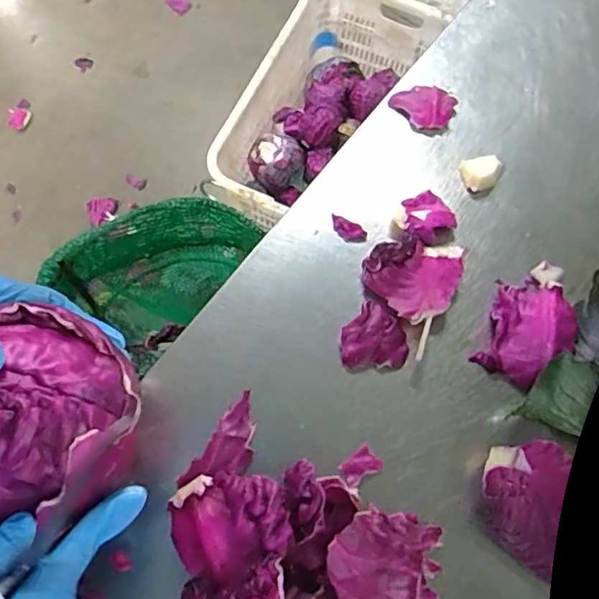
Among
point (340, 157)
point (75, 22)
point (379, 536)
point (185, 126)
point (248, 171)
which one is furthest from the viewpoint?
point (75, 22)

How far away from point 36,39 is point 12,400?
1.594 m

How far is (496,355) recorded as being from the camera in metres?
0.414

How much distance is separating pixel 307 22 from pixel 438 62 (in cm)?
89.6

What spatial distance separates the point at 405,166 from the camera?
47.5 centimetres

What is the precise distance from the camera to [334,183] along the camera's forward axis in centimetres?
46.4

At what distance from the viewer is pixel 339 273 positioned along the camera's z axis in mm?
438

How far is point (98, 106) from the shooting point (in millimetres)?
1466

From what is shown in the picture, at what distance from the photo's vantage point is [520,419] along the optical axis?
40.5cm

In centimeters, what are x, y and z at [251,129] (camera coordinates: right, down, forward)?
(-11.0, -39.2, 125.6)

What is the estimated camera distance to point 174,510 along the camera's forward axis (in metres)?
0.368

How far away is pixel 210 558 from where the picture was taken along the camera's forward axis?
349 millimetres

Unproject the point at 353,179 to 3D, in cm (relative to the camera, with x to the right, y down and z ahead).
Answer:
(4.6, -10.3, 46.7)

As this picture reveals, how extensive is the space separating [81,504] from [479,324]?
1.007 ft

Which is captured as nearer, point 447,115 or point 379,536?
point 379,536

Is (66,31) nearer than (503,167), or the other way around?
(503,167)

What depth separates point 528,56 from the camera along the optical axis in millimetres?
522

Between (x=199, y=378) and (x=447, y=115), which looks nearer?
(x=199, y=378)

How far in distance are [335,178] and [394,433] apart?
216 millimetres

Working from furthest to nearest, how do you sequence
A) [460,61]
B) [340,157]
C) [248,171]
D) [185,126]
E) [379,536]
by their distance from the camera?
1. [185,126]
2. [248,171]
3. [460,61]
4. [340,157]
5. [379,536]

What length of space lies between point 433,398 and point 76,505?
25.2cm

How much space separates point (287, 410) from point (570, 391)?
208mm

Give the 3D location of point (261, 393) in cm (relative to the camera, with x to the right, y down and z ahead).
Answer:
(-2.9, 7.2, 41.5)
